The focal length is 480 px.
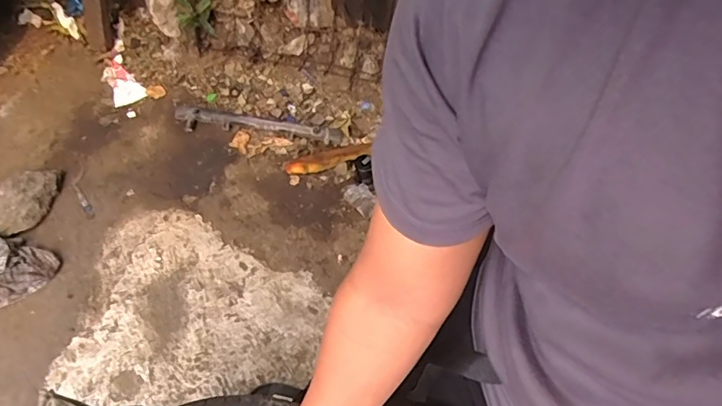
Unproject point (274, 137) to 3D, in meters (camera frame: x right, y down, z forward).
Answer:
(-0.290, -0.216, 1.568)

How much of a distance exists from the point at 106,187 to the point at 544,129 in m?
1.452

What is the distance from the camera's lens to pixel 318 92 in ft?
5.431

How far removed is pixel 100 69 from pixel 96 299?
2.922ft

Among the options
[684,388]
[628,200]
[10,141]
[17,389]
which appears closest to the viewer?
[628,200]

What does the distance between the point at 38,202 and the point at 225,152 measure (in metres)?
0.562

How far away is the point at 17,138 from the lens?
142.5 cm

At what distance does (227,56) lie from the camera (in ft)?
5.355

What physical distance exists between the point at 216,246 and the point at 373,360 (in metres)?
1.043

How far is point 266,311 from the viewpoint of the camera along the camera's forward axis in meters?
1.281

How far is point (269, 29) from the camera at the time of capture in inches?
63.82

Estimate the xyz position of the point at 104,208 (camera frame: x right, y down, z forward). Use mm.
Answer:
(-771, 17, 1364)

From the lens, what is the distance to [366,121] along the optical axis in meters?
1.632

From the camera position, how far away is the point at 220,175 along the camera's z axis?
1.486 meters

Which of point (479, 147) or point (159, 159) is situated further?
point (159, 159)

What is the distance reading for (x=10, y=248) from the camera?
3.863ft

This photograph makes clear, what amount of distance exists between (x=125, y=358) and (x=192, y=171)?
592 millimetres

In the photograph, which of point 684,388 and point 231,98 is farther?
point 231,98

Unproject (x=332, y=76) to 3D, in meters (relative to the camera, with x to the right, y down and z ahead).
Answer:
(-0.105, -0.428, 1.641)

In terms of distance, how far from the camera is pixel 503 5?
217mm

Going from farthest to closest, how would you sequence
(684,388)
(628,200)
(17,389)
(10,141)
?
(10,141) → (17,389) → (684,388) → (628,200)

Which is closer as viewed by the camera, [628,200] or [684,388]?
[628,200]

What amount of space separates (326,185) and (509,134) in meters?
1.297
